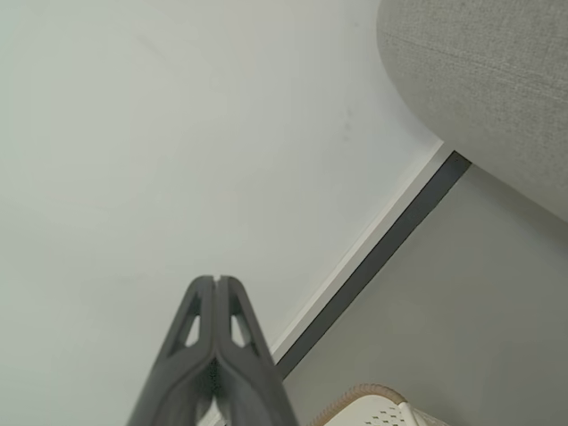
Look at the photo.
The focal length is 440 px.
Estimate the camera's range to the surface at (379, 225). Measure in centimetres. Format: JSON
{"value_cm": 71.3}
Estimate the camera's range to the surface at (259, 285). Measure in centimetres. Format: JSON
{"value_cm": 72.0}
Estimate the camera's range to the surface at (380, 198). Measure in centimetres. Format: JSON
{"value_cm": 70.2}
